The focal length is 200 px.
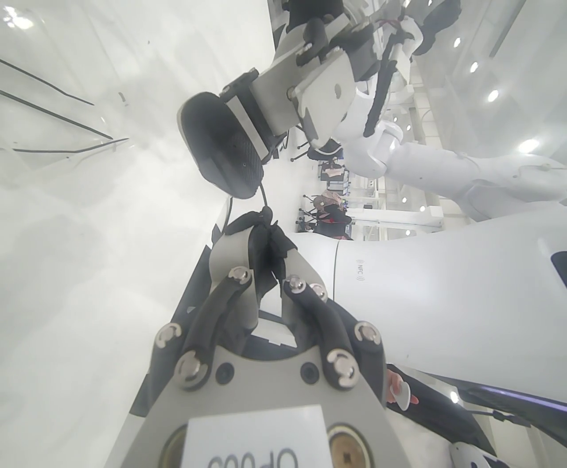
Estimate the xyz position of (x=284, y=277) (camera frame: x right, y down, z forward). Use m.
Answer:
(0.006, 0.023, 0.101)

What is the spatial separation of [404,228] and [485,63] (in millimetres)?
3444

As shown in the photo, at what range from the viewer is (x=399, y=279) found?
0.999ft

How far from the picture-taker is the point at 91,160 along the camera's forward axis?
17.8 cm

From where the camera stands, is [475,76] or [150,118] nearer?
[150,118]

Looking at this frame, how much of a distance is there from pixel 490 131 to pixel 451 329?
18.207 feet

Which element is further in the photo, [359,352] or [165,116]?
[165,116]

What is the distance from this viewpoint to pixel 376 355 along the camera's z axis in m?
0.069

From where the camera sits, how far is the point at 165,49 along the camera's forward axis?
237mm

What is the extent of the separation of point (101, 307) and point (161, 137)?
19.9 centimetres

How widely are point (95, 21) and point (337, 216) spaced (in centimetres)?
386.2

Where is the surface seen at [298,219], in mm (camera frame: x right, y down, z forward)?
(536, -275, 4042)

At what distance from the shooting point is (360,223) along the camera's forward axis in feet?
14.446

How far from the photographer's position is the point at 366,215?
4365 millimetres

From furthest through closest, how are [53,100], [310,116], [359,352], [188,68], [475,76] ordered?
1. [475,76]
2. [188,68]
3. [53,100]
4. [310,116]
5. [359,352]

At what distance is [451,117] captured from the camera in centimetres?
424.0

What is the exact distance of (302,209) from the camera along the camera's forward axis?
4.190m

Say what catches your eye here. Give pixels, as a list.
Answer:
- black zip tie (264, 197)
